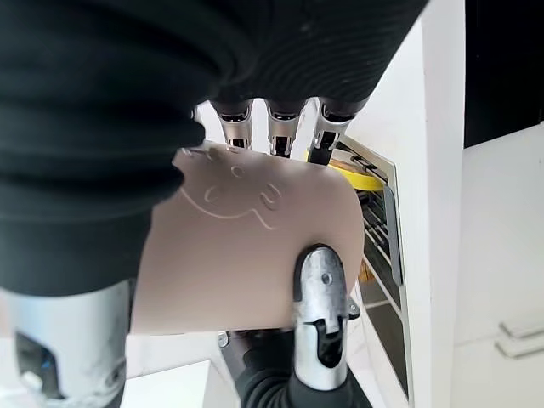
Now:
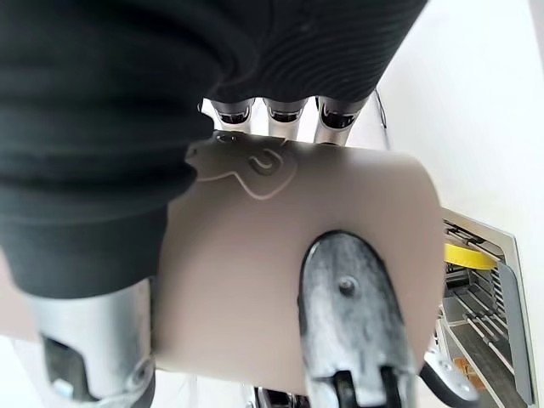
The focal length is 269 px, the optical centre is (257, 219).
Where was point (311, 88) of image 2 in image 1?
on the gripper
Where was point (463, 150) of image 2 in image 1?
hidden
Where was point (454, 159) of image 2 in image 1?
hidden
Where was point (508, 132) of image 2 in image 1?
[396, 74]
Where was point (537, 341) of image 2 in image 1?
[405, 242]
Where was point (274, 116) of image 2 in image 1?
on the gripper
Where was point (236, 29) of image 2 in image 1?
on the gripper
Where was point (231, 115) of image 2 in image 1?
on the gripper
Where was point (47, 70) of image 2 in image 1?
on the gripper
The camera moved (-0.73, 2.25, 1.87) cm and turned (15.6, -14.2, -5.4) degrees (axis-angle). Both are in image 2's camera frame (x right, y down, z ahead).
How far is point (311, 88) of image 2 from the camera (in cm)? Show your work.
In image 1: it moves with the camera, so can't triangulate
Estimated depth ≈ 8.3 cm
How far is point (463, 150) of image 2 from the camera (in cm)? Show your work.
In image 1: hidden, so can't triangulate
Estimated depth ≈ 34.4 cm
